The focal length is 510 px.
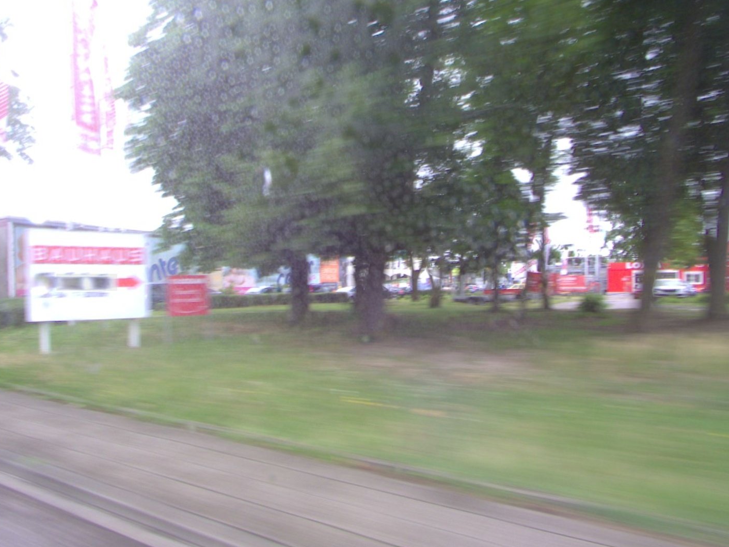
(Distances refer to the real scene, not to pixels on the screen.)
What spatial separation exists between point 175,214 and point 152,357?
8.82m

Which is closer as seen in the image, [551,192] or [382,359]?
[382,359]

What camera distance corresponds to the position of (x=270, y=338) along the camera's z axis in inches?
534

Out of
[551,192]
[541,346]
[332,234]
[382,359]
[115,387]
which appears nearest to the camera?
[115,387]

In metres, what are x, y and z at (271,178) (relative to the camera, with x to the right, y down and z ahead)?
(-1.69, -1.64, 9.22)

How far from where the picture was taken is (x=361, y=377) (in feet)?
26.4

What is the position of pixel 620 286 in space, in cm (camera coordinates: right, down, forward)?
(3049, 152, 6135)

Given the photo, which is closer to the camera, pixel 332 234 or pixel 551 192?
pixel 332 234

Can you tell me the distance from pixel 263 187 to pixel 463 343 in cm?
587

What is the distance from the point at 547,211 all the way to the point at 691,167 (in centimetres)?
612

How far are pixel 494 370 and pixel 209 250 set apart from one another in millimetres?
11485

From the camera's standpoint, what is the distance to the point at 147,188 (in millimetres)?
16280

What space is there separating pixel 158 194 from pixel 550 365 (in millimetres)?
13400

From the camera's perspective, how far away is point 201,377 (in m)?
7.64

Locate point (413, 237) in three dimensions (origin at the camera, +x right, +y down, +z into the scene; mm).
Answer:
(1063, -745, 11051)

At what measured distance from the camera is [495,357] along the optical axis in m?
10.5

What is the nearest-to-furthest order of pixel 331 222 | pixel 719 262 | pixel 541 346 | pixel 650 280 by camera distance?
pixel 331 222
pixel 541 346
pixel 650 280
pixel 719 262

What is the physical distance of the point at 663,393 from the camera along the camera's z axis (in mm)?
6357

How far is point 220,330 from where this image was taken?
1574cm

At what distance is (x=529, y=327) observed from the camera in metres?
17.8

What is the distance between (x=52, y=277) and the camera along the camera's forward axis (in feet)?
37.2

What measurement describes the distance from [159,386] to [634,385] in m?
6.60

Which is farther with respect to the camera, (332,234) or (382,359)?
(332,234)
